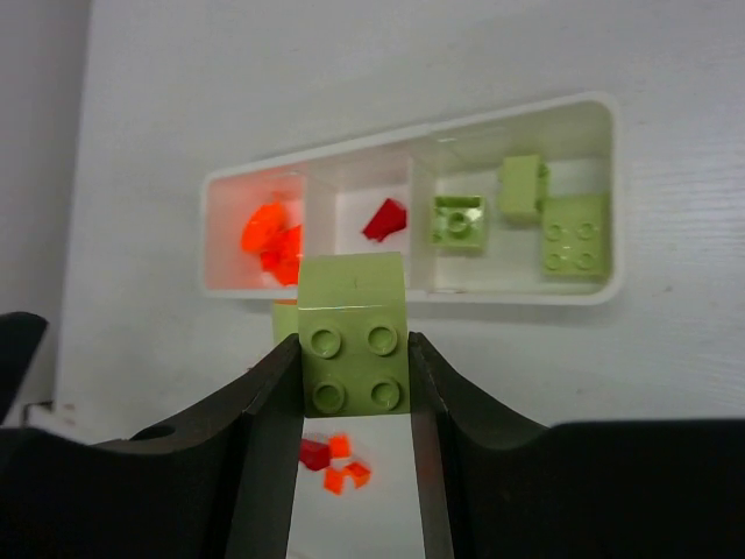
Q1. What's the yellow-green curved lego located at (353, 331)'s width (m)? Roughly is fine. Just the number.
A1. 0.03

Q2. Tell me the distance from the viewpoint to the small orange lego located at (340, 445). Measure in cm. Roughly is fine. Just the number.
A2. 35

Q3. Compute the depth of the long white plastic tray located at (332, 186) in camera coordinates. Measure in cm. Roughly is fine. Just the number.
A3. 35

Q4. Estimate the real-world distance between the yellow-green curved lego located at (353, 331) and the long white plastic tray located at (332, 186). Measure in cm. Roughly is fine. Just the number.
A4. 23

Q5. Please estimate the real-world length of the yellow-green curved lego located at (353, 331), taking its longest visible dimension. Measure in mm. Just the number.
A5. 48

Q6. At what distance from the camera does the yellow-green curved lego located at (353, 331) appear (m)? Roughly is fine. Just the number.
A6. 0.13

